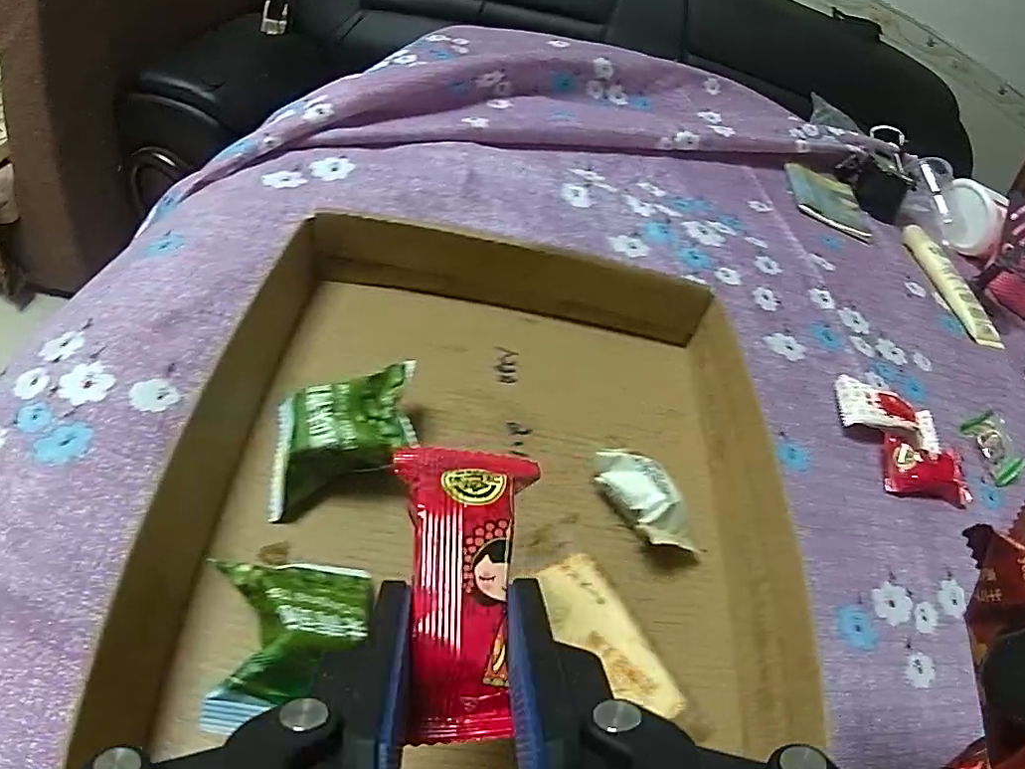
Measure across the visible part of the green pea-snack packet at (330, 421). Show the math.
Actual size ≈ 3.3 cm
Edge pixels: (311, 385), (358, 471)
Size in the image = √((358 - 311)² + (471 - 385)²) = 98 px
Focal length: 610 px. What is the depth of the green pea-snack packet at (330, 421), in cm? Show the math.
Distance from the camera = focal length × actual size / size in the image = 610 × 3.3 / 98 = 20.5 cm
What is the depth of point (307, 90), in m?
1.207
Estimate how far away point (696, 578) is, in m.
0.214
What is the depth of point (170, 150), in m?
1.098
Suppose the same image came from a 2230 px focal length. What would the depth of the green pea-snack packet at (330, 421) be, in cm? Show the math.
Distance from the camera = focal length × actual size / size in the image = 2230 × 3.3 / 98 = 75.1 cm
